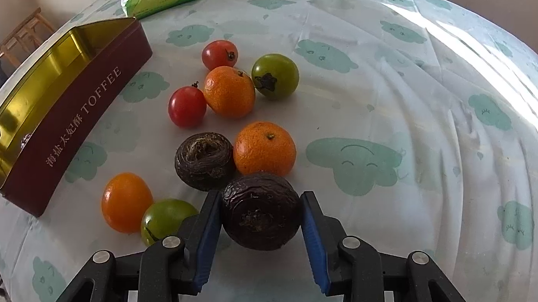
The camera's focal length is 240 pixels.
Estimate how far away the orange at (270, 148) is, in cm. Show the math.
Physical size ~ 3.6 cm
Endpoints: (234, 147), (295, 149)
Apparent size = sqrt((295 - 234)**2 + (149 - 147)**2) = 61 px
Depth = focal length * physical size / apparent size = 240 * 3.6 / 61 = 14.2 cm
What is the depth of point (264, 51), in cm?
23.4
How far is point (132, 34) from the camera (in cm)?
21.5
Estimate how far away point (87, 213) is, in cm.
14.3
